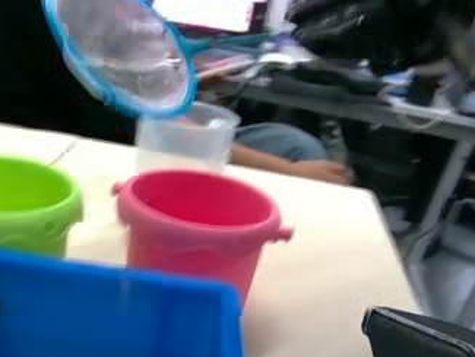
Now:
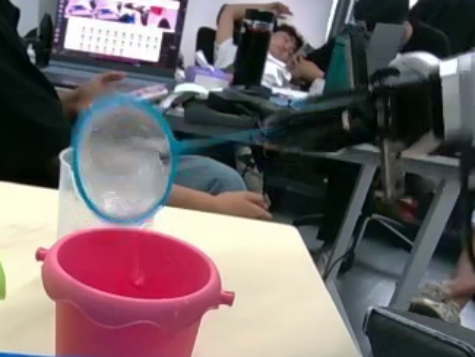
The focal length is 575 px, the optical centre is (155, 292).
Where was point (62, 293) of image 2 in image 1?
[133, 219]
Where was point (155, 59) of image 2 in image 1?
[243, 29]
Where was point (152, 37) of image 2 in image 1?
[241, 7]
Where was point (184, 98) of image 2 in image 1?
[269, 68]
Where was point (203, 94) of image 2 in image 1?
[288, 64]
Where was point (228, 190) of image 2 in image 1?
[309, 159]
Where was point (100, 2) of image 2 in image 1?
out of view
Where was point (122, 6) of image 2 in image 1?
out of view
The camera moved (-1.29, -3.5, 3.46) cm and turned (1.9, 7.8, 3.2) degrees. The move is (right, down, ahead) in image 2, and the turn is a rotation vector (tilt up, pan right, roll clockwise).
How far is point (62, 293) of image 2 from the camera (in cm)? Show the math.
In image 1: (133, 219)
Lens distortion: small
With the camera's turn undone = (133, 219) rotated by (-1.9, -7.8, -3.2) degrees = (50, 241)
Shift in y = 241 − 293 = -52 px
Pixels from centre = 241 − 292 = -51 px
Depth = (focal length × move down − pixels from centre × move ahead) / shift = (575 × (-3.5) − (-51) × 3.46) / (-52) = (-2012.5 − (-176.46)) / (-52) = -1836.04 / (-52) = 35.3 cm
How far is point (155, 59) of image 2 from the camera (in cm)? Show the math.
In image 1: (243, 29)
Lens distortion: small
With the camera's turn undone = (243, 29) rotated by (-1.9, -7.8, -3.2) degrees = (150, 52)
Shift in y = 52 − 59 = -7 px, too small to triangulate
Estimated depth ≈ 148.2 cm
